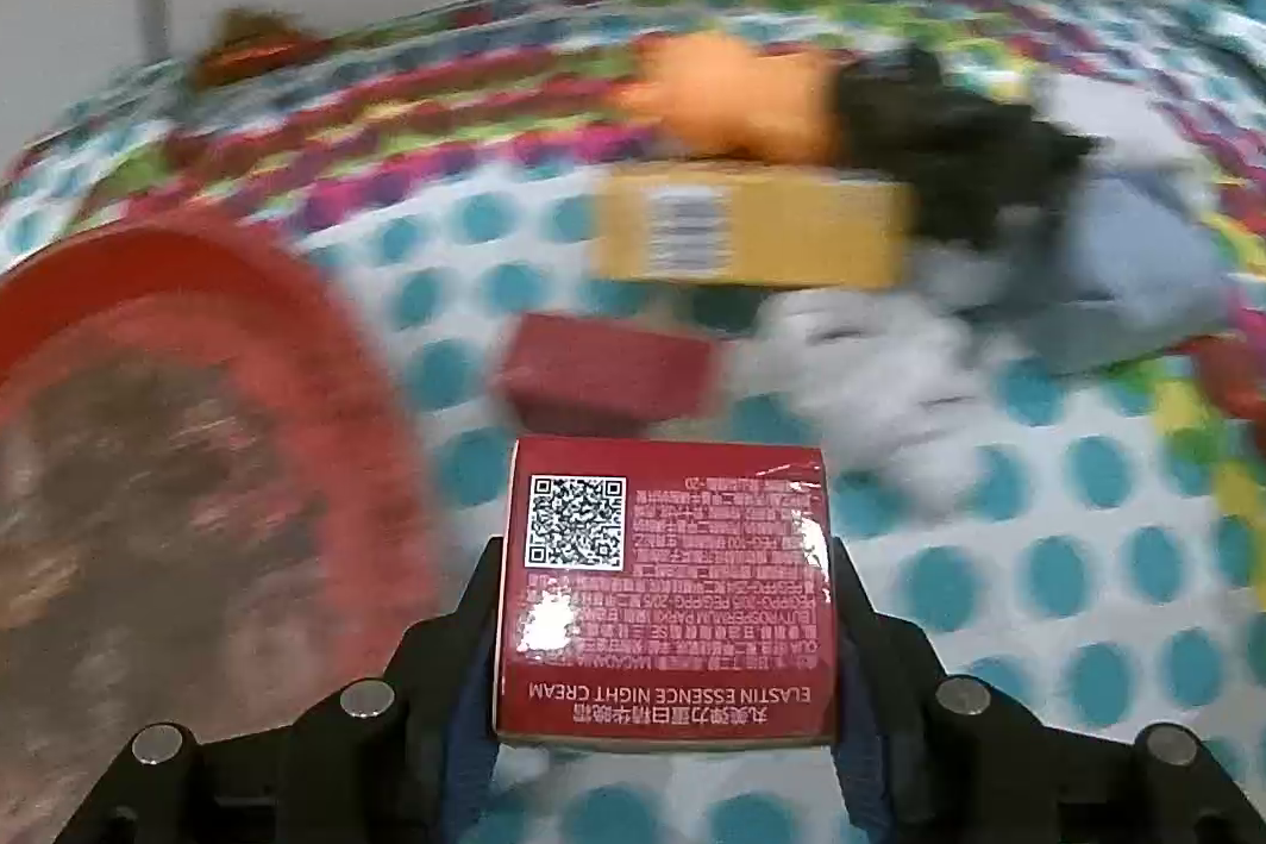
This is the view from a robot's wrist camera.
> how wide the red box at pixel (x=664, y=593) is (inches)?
1.8 in
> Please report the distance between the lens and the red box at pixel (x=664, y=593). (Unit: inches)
3.7 in
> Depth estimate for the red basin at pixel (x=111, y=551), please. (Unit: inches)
7.7 in
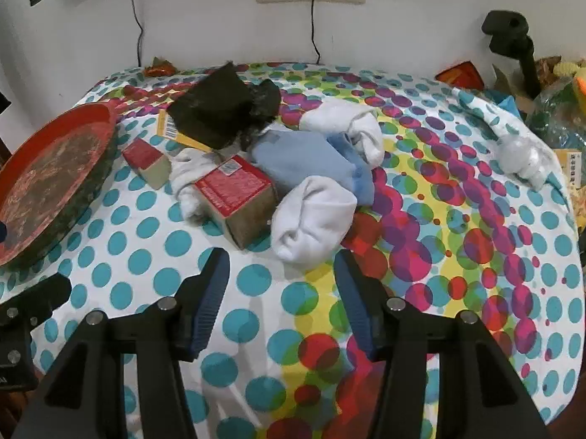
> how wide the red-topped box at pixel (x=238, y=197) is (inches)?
1.7 in
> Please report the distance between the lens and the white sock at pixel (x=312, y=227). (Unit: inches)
5.8 in
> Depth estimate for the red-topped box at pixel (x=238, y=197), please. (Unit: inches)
6.5 in
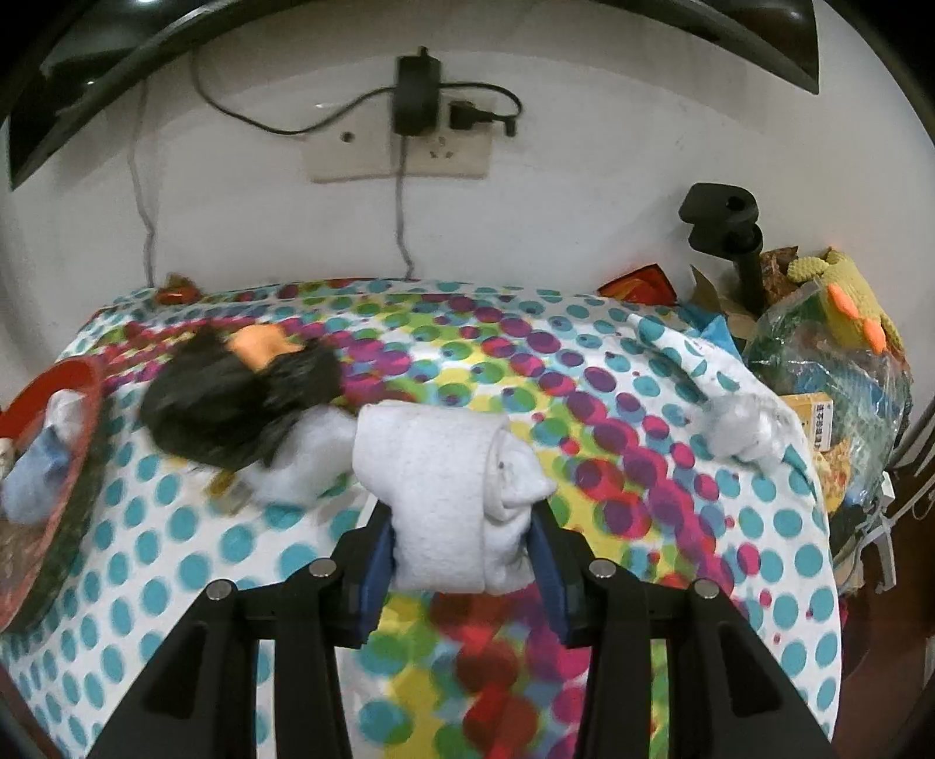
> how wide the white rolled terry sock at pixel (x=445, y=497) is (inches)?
2.1 in
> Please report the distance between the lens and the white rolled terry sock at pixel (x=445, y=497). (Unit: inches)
3.7 in
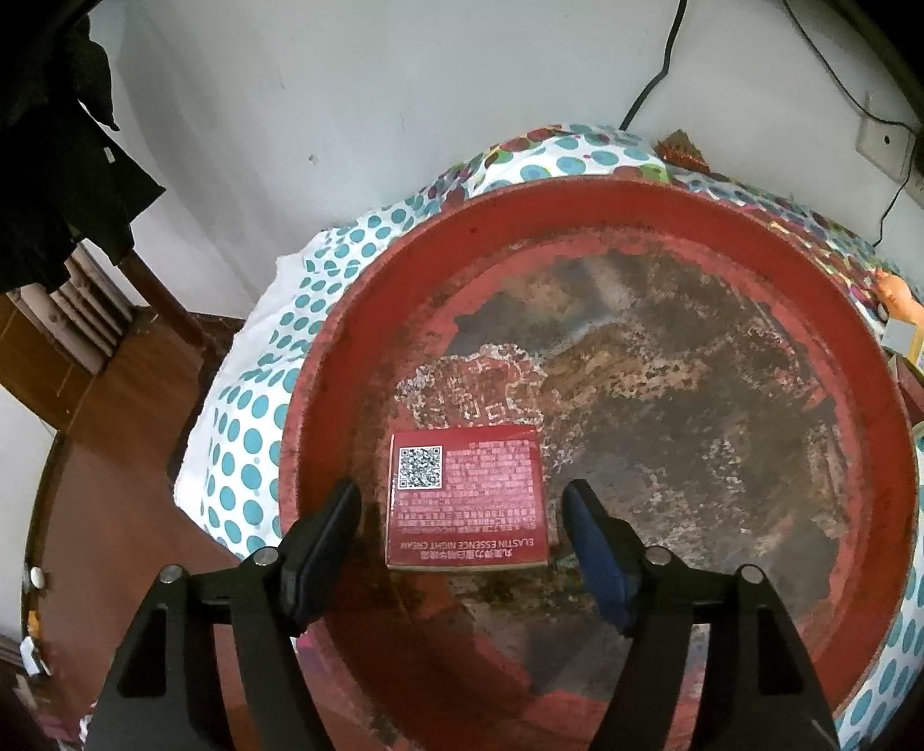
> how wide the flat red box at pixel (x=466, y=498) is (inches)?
1.7 in
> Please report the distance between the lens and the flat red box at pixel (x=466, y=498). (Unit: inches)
3.7 in
